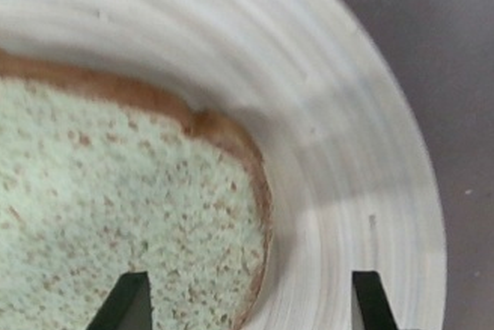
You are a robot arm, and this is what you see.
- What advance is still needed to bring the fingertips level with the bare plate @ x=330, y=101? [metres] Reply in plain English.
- Moving straight along its axis, the tool tip reaches the level of the bare plate after 0.021 metres.
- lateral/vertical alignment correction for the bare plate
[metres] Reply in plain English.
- For the TCP to aim directly at the bare plate, the required in-plane correction is 0.024 metres right and 0.053 metres up.
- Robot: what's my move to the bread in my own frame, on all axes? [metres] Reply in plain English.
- The end effector reaches the bread with its fingertips after moving 0.069 metres left, 0.021 metres up and 0.032 metres forward.
